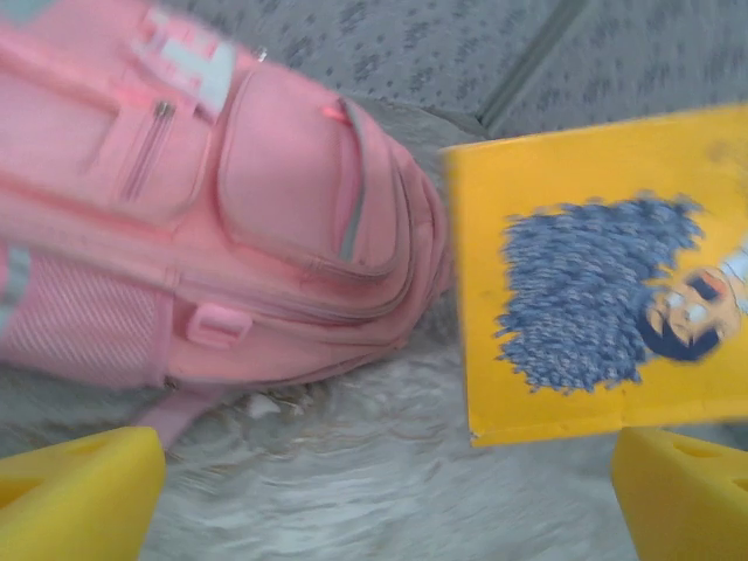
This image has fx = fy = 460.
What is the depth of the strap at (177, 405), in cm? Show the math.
True size ≈ 2.3 cm
Edges: (168, 396), (192, 421)
Size in pixels = √((192 - 168)² + (421 - 396)²) = 35 px
Distance from the camera = focal length · true size / size in pixels = 460 · 2.3 / 35 = 30.2 cm
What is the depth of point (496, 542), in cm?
36.0
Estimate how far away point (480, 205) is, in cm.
17.3
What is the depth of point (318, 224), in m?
0.32
